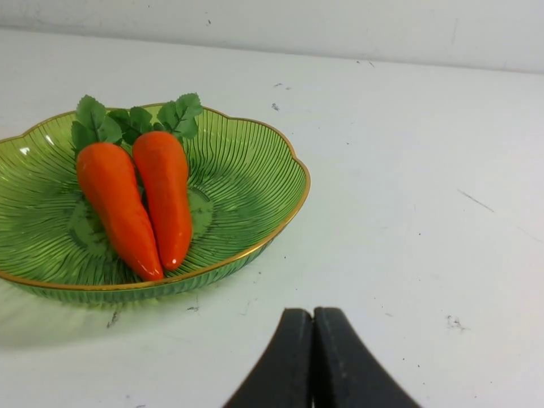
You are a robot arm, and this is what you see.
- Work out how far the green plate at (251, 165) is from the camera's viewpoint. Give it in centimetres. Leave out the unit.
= 44.0
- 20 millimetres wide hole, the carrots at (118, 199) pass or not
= no
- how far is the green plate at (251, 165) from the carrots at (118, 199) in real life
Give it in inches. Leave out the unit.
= 4.8
